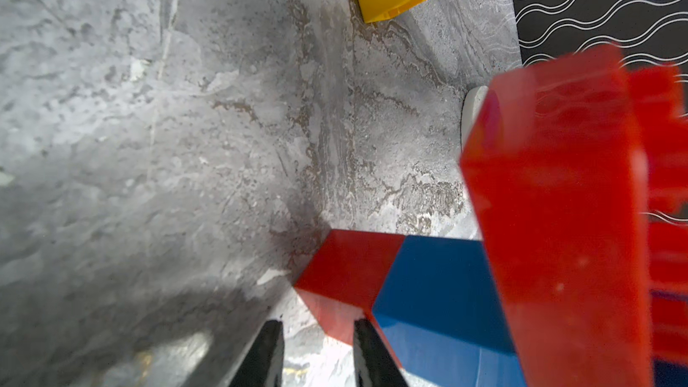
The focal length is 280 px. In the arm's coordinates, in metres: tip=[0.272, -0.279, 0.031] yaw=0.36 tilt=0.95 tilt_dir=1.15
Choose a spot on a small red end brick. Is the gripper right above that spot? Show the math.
Small red end brick: at (343, 271)
Where the gripper would land: (281, 321)
Gap right in the image ≈ 0.014 m
Gap up in the image ≈ 0.018 m
Image right, in the arm's axes = (cos(yaw), sin(yaw)) = (cos(0.36), sin(0.36)) = (0.936, 0.352)
Image up, in the arm's axes = (-sin(yaw), cos(yaw)) = (-0.352, 0.936)
Move = gap right · image right + gap up · image up = 0.014 · (0.936, 0.352) + 0.018 · (-0.352, 0.936) = (0.007, 0.022) m
Target = tip + move = (0.272, -0.279) + (0.007, 0.022) = (0.279, -0.257) m
Length of the move = √(0.007² + 0.022²) = 0.023 m
Lined up (within 0.02 m)? 0.023 ≥ 0.02, so no
